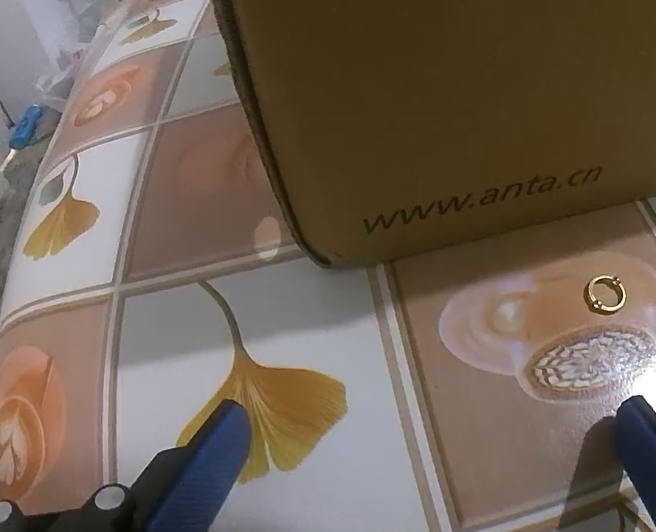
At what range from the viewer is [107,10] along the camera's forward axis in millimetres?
1274

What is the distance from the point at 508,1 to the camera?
73 mm

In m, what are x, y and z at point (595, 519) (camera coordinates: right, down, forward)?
(0.064, 0.065, 0.087)

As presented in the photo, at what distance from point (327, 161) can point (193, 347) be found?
0.07 meters

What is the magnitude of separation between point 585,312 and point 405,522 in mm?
80

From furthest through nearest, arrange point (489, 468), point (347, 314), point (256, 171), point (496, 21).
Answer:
point (256, 171) > point (347, 314) > point (489, 468) > point (496, 21)

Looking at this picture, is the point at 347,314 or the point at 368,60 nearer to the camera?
the point at 368,60

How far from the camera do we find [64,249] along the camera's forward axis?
0.600 feet

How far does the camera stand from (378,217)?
0.409 ft

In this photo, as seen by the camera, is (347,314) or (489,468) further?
(347,314)

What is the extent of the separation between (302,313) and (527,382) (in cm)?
7.0

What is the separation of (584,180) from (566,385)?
0.209 feet

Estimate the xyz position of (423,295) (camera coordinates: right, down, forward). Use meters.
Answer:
(0.029, 0.009, 0.135)

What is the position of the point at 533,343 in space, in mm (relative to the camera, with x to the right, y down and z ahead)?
(58, 22, 118)

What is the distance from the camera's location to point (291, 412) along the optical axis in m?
0.12

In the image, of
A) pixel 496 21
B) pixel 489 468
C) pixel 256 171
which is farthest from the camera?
pixel 256 171

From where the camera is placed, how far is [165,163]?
19.8cm

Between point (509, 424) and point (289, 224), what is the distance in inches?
3.18

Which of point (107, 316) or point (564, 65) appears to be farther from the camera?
point (107, 316)

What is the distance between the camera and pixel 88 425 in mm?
133

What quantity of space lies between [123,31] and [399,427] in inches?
15.13

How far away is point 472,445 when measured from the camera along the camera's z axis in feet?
0.35

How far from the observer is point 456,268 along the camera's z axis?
137 mm
